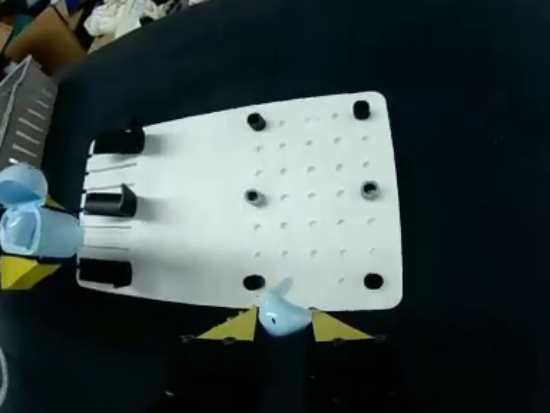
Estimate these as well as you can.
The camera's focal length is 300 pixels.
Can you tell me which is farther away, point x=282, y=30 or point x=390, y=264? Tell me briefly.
Point x=282, y=30 sits farther back.
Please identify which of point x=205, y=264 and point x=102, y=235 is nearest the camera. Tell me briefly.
Going with point x=205, y=264.
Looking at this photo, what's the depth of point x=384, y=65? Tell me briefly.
Its depth is about 222 millimeters.
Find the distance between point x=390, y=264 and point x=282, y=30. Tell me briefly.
Close to 231 millimeters.
